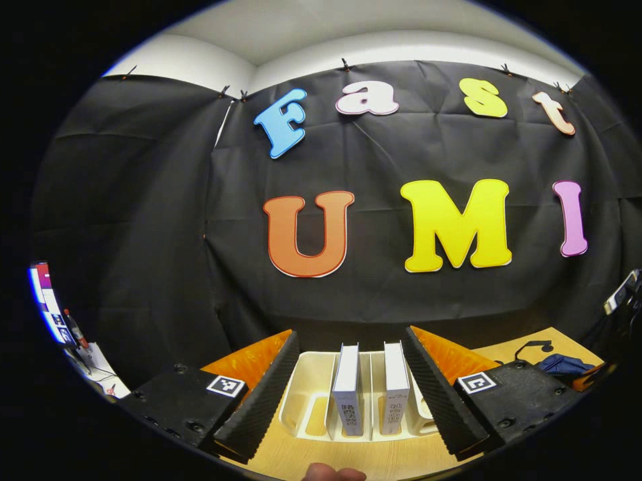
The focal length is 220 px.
Taking depth into account, point [336, 280] and point [358, 326] are 166mm apart.
With point [392, 151] set to zero depth, point [275, 312] sits at 88mm.
Point [443, 226] and point [461, 202] sit about 101mm from each other.
The estimated depth of point [443, 226] from the camera is 497mm.
The z-distance from the camera to point [477, 166] is 470mm.
From point [477, 166] to point [392, 151] it is 270mm.
The distance between the lens and point [358, 326] is 558mm.
Along the camera's viewing axis, point [461, 202] is 483mm out.
